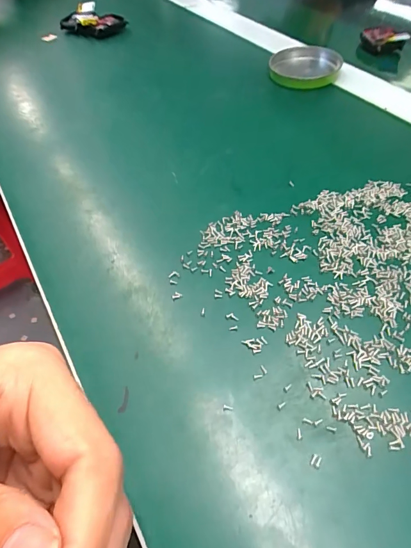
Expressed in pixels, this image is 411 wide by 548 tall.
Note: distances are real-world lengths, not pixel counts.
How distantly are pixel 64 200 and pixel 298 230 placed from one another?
0.670 metres

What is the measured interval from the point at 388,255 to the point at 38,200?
0.748 metres

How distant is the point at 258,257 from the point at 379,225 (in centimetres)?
7.8

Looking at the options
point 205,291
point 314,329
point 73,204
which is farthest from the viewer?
point 73,204

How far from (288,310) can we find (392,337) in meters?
0.051

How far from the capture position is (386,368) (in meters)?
0.173

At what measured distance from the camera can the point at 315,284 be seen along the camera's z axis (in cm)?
20.5

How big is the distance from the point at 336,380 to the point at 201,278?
90 mm

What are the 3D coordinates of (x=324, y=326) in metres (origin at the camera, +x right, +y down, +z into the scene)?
(0.060, 0.027, 0.189)

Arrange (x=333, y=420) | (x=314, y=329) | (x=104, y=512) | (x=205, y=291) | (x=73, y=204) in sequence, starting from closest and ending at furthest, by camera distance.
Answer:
(x=104, y=512), (x=333, y=420), (x=314, y=329), (x=205, y=291), (x=73, y=204)

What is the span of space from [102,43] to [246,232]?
1.193 feet

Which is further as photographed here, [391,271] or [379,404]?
[391,271]

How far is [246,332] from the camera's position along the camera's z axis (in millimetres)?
191

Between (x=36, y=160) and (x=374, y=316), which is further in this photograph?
(x=36, y=160)

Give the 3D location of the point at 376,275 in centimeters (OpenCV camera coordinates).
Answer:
(9.4, 0.1, 20.6)

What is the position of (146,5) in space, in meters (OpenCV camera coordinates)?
(-0.083, -0.377, 0.522)

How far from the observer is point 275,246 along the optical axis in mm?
225

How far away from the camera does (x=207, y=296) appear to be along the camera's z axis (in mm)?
207

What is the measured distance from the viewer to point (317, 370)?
6.87 inches

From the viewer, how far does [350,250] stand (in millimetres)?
217

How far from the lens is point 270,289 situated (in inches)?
8.08

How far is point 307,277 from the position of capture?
0.681 ft

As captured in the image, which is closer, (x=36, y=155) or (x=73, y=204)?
(x=36, y=155)
